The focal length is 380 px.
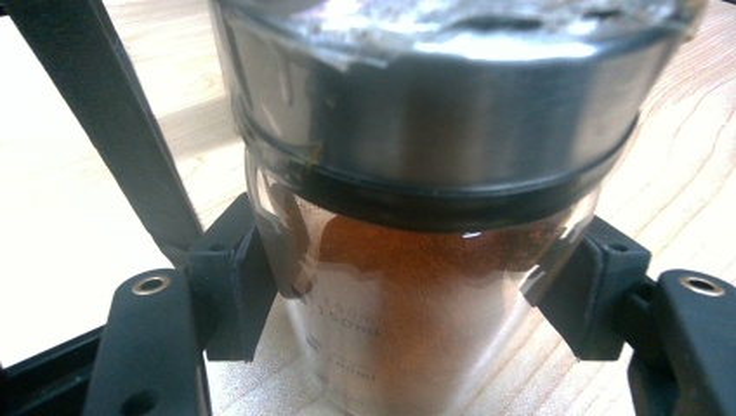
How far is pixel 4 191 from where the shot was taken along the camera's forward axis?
193mm

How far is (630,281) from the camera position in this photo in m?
0.078

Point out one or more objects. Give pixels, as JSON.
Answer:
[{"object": "glass", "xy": [408, 331]}]
